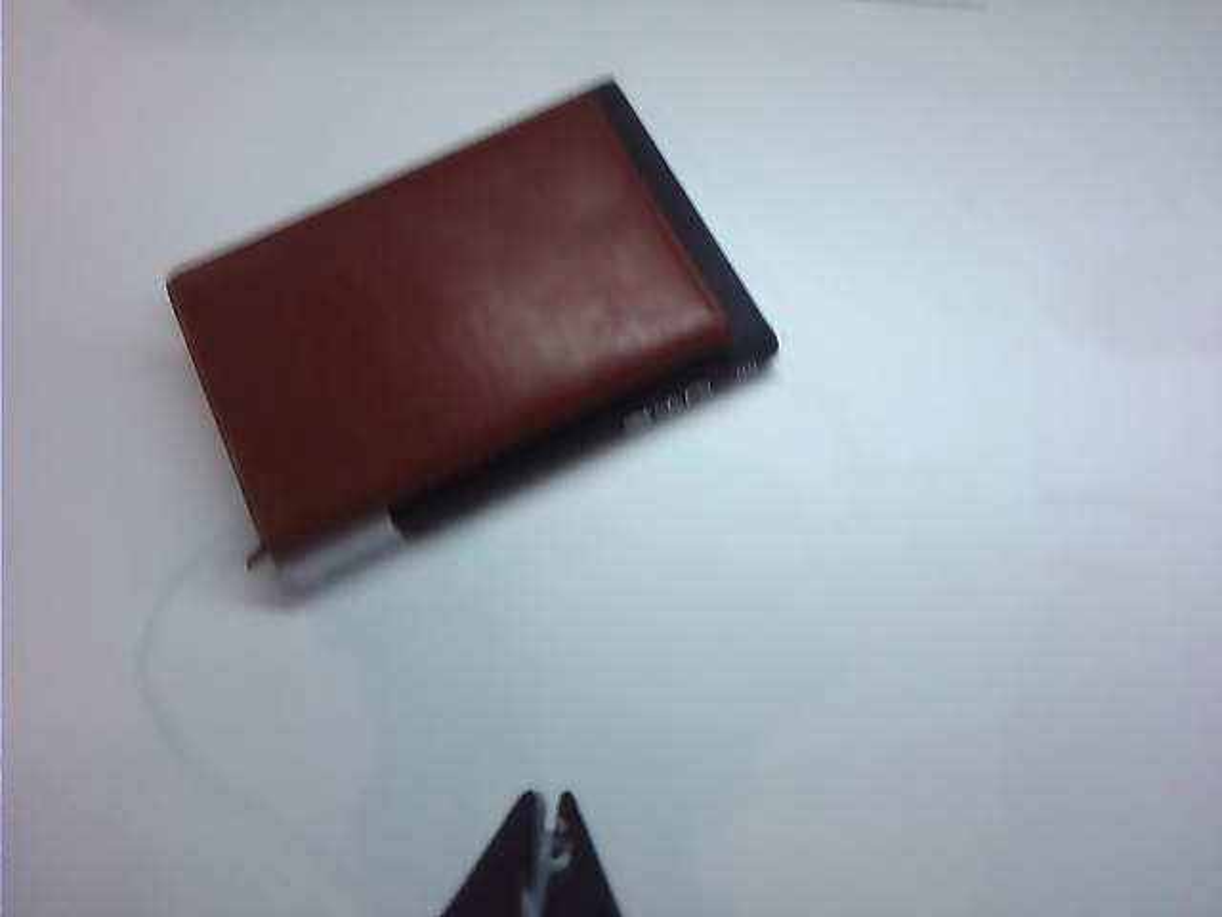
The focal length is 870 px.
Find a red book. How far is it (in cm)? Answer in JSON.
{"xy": [449, 316], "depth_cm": 39.2}
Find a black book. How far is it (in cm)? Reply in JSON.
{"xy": [697, 230], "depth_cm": 42.1}
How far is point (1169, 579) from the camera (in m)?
0.378
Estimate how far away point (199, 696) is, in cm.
39.2
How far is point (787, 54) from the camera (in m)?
0.479
